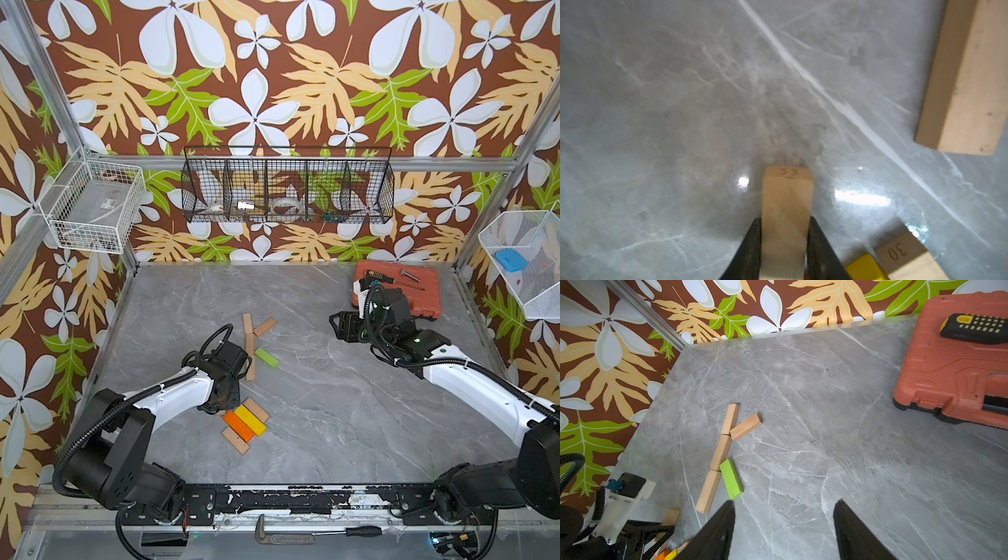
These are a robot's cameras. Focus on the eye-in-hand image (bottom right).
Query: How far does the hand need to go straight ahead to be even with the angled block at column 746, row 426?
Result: 24.8 cm
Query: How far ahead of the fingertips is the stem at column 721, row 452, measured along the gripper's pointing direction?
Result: 21.9 cm
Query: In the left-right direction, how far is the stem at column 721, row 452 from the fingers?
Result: left by 13.9 cm
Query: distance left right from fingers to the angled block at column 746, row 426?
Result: left by 8.5 cm
